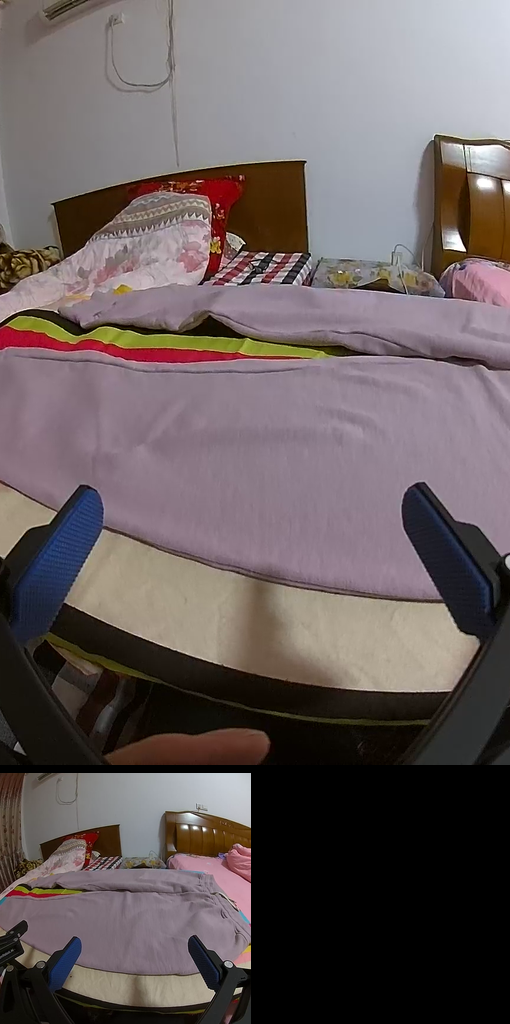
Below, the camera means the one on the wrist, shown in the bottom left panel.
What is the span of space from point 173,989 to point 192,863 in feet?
3.57

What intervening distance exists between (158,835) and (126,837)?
0.42 m

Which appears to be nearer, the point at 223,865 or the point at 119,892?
the point at 119,892

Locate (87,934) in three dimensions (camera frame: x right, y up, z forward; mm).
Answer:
(-79, -73, 248)

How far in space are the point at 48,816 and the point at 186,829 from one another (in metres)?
2.09

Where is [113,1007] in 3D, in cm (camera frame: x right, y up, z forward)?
(-2.0, -14.4, 12.4)

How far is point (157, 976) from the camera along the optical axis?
159mm

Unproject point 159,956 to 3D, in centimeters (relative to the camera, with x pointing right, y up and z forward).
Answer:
(5.3, -9.2, 18.3)

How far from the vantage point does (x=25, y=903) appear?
15.24 inches

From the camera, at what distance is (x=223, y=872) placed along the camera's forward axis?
781mm

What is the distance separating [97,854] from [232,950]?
1.75 metres

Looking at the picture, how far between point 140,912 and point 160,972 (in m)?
0.15

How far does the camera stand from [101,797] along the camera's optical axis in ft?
4.33

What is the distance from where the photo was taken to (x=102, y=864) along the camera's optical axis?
143.5 cm

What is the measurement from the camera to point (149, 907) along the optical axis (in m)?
0.30

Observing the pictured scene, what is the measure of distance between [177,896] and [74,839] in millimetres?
1551

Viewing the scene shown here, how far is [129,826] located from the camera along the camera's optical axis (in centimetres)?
149.2

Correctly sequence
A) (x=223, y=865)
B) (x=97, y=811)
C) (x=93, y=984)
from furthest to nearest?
(x=97, y=811), (x=223, y=865), (x=93, y=984)

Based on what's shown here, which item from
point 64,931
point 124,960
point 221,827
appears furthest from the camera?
point 221,827

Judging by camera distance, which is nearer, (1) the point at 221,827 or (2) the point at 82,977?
(2) the point at 82,977

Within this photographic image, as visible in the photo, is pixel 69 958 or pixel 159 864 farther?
pixel 159 864

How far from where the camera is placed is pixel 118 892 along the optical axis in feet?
1.25

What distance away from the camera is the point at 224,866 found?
35.81 inches
